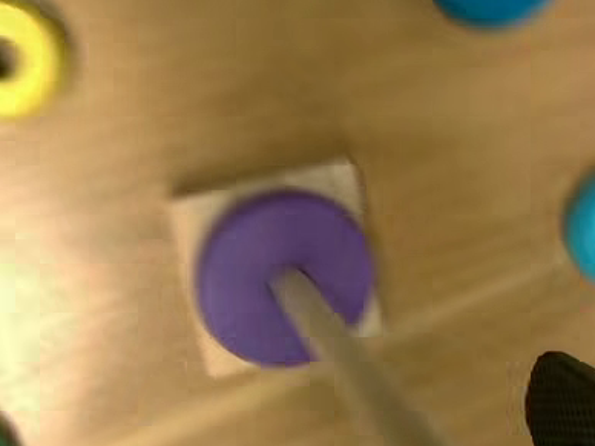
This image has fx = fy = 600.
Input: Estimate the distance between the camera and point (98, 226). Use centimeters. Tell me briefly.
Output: I'd estimate 26.3 centimetres.
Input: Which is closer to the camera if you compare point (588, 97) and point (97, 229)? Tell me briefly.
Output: Point (97, 229), by the look of it.
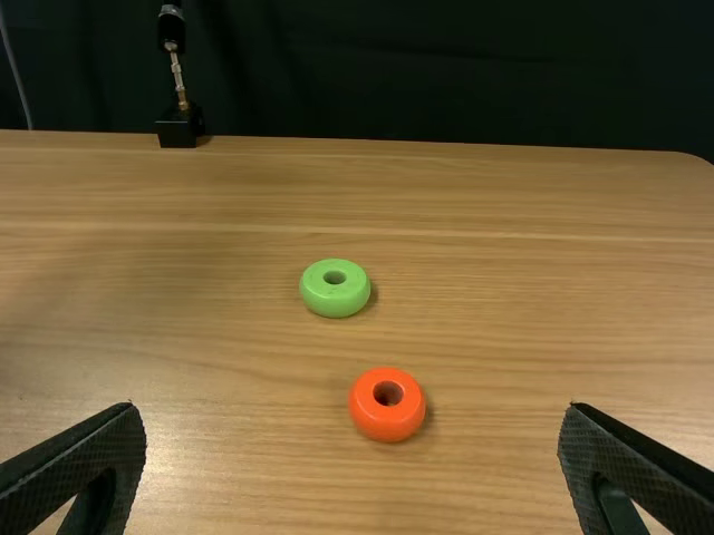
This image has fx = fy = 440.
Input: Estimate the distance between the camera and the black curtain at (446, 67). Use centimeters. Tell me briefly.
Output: I'd estimate 63.7 centimetres.
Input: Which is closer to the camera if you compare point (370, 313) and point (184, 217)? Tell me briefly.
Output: Point (370, 313), by the look of it.
